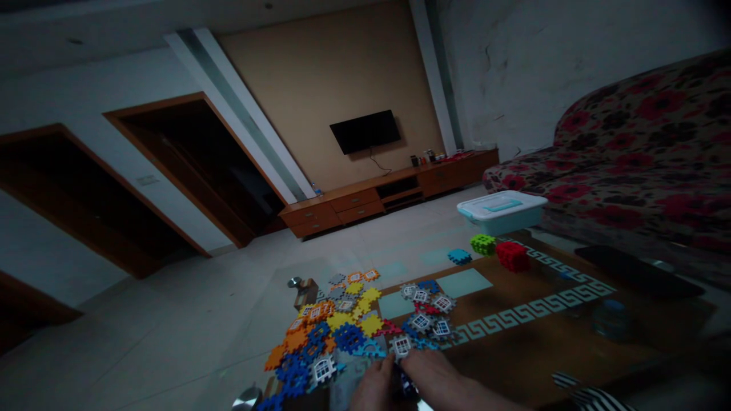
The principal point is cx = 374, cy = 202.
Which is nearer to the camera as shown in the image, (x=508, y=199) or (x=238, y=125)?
(x=508, y=199)

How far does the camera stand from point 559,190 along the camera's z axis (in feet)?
3.055

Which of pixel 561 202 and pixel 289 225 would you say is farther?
pixel 289 225

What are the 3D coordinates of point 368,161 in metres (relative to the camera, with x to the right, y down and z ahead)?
(-0.078, -0.683, 2.294)

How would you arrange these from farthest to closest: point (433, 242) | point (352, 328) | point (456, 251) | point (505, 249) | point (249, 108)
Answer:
point (249, 108) → point (433, 242) → point (456, 251) → point (505, 249) → point (352, 328)

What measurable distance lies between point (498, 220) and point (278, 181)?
85.36 inches

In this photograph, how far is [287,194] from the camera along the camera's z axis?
87.10 inches

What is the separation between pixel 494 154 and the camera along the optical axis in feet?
7.532

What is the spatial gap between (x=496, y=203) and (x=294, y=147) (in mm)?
2053

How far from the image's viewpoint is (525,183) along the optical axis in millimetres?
1053

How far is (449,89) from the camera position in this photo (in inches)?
83.65

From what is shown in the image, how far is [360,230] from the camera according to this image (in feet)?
6.640

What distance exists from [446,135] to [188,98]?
2579 millimetres

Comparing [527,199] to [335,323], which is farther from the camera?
[527,199]

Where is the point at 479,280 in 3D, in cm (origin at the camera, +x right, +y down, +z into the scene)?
(29.1, 29.0, 50.2)

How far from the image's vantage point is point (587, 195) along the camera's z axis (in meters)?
0.818

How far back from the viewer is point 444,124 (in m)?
2.196

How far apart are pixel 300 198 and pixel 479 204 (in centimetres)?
207.1

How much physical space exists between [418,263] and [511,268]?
74.3 cm

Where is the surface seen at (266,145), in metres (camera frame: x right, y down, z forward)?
(-1.138, -0.794, 1.897)

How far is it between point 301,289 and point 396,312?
499 millimetres

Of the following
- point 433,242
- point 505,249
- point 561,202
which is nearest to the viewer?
point 505,249

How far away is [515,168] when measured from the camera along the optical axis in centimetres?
114.0
